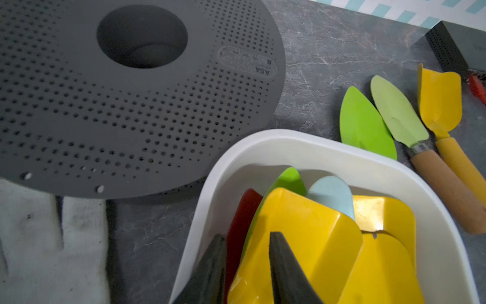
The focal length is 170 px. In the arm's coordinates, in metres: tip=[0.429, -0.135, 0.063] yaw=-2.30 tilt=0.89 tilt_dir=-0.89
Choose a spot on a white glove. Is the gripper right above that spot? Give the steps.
White glove: at (53, 260)
Where the gripper would land: (245, 243)
Error right in the picture ≈ -0.119 m
Error up in the picture ≈ -0.011 m
Picture right, in the arm's axes = (cos(yaw), sin(yaw)) = (cos(-2.30), sin(-2.30)) = (-0.666, -0.746)
Picture up, in the arm's axes = (-sin(yaw), cos(yaw)) = (0.746, -0.666)
Move = error right × picture right + error up × picture up = -0.119 × (-0.666, -0.746) + (-0.011) × (0.746, -0.666) = (0.071, 0.096) m
Target = tip + move = (0.429, -0.135) + (0.071, 0.096) = (0.500, -0.039) m
Distance to move = √(0.071² + 0.096²) = 0.119 m
Lined up (within 0.02 m)? 0.119 ≥ 0.02, so no
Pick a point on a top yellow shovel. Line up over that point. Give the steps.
Top yellow shovel: at (439, 86)
Where the gripper would land: (245, 243)
Error right in the picture ≈ 0.284 m
Error up in the picture ≈ 0.177 m
Picture right, in the arm's axes = (cos(yaw), sin(yaw)) = (cos(-2.30), sin(-2.30)) = (-0.666, -0.746)
Picture up, in the arm's axes = (-sin(yaw), cos(yaw)) = (0.746, -0.666)
Move = error right × picture right + error up × picture up = 0.284 × (-0.666, -0.746) + 0.177 × (0.746, -0.666) = (-0.057, -0.330) m
Target = tip + move = (0.429, -0.135) + (-0.057, -0.330) = (0.372, -0.465) m
Distance to move = √((-0.057)² + (-0.330)²) = 0.335 m
Lined up before moving (within 0.02 m)? 0.335 ≥ 0.02, so no
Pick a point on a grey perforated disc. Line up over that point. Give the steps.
Grey perforated disc: at (135, 84)
Where the gripper would land: (245, 243)
Error right in the picture ≈ -0.069 m
Error up in the picture ≈ 0.078 m
Picture right, in the arm's axes = (cos(yaw), sin(yaw)) = (cos(-2.30), sin(-2.30)) = (-0.666, -0.746)
Picture up, in the arm's axes = (-sin(yaw), cos(yaw)) = (0.746, -0.666)
Move = error right × picture right + error up × picture up = -0.069 × (-0.666, -0.746) + 0.078 × (0.746, -0.666) = (0.104, 0.000) m
Target = tip + move = (0.429, -0.135) + (0.104, 0.000) = (0.533, -0.135) m
Distance to move = √(0.104² + 0.000²) = 0.104 m
Lined up before moving (within 0.02 m)? 0.104 ≥ 0.02, so no
